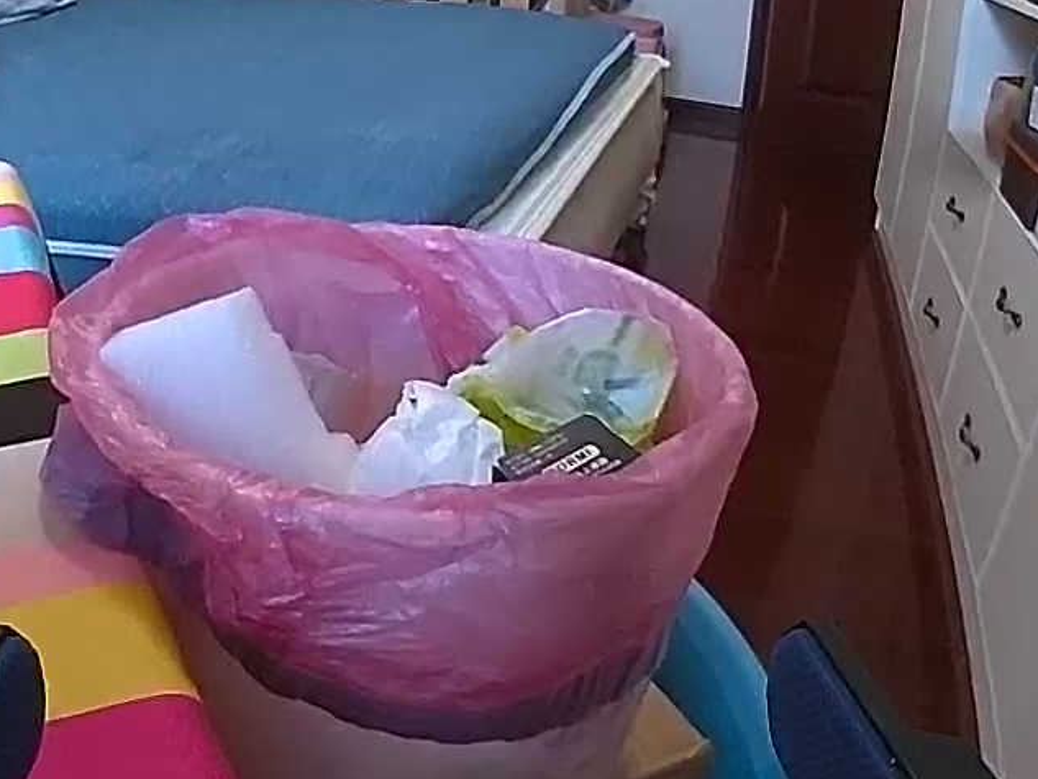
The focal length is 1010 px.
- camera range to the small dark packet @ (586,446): 30.2cm.
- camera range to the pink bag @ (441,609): 25.4cm.
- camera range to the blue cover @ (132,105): 126.3cm.
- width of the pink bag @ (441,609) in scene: 21.3cm.
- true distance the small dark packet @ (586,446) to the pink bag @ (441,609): 7.6cm.
